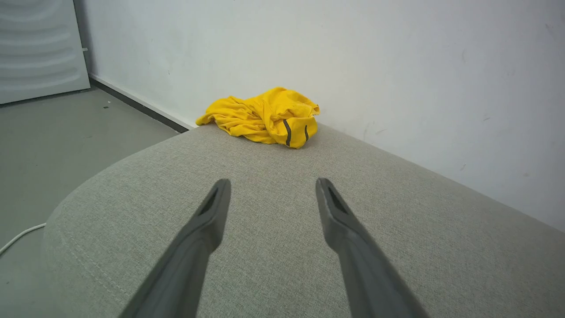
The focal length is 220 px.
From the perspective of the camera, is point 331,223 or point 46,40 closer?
point 331,223

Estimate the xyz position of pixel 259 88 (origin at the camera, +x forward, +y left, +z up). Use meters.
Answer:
(0.761, 0.070, 0.231)

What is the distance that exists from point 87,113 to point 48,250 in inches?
48.71

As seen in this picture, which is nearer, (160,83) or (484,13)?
(484,13)

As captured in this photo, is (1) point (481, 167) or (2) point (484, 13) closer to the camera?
(2) point (484, 13)

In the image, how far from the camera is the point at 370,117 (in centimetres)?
62.0

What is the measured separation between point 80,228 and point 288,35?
2.104 feet

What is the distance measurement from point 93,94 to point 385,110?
1.641 m

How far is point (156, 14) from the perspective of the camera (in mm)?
858

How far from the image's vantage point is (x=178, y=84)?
38.02 inches

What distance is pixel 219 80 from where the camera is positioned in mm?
838

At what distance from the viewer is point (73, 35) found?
1131 millimetres

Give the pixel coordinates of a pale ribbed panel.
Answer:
[39,49]

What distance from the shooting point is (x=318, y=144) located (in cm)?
41.7

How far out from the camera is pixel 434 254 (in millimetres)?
242

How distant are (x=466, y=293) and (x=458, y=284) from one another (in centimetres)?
1.0

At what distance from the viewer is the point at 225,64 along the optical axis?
2.593 feet

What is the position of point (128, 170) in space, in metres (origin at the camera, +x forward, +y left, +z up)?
(0.293, 0.206, -0.021)
